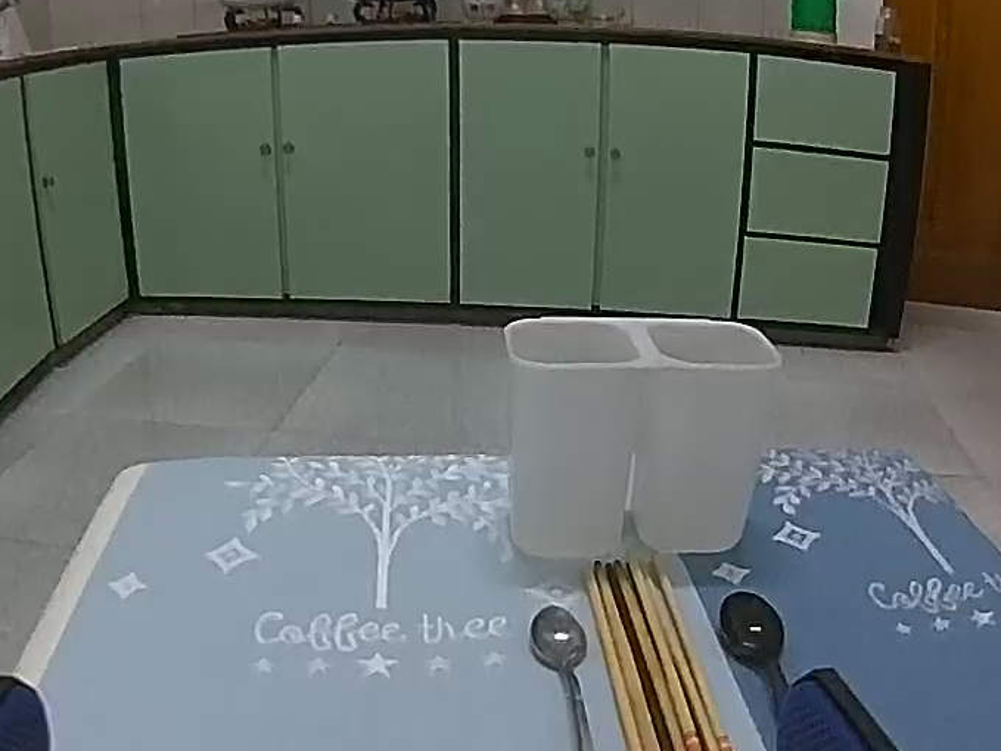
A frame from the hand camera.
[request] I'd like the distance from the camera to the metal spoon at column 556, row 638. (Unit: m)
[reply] about 0.440 meters
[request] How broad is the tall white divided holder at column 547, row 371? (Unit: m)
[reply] about 0.069 meters
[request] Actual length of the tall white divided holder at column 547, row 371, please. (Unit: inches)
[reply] about 5.5 inches
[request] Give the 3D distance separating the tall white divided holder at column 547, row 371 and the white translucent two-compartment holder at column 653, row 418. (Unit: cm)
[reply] about 6.7 centimeters
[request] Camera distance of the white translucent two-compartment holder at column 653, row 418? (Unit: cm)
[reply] about 47.7 centimeters
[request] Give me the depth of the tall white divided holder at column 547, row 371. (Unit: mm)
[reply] about 463 millimeters
